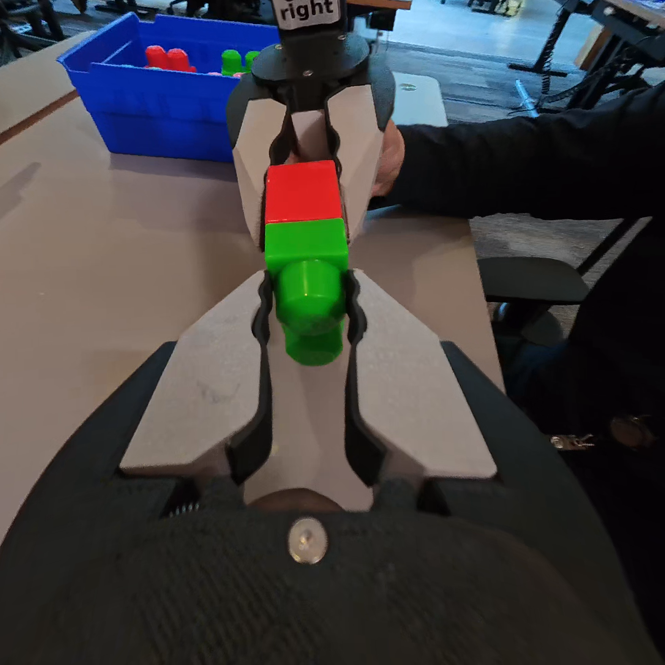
| deeper object, the spot at pixel (47, 80) vs the spot at pixel (439, 472) | spot at pixel (47, 80) |
| depth of the spot at pixel (118, 12) (centimeters) | 306 |
| 3D dist the spot at pixel (439, 472) to the spot at pixel (68, 171) (centimeters) | 49 |
| viewer distance to the spot at pixel (165, 471) (centimeters) | 6 |
| farther from lens, the spot at pixel (356, 401) or the spot at pixel (508, 91) | spot at pixel (508, 91) |
| lens-to-spot at pixel (68, 171) distance (centimeters) | 36 |
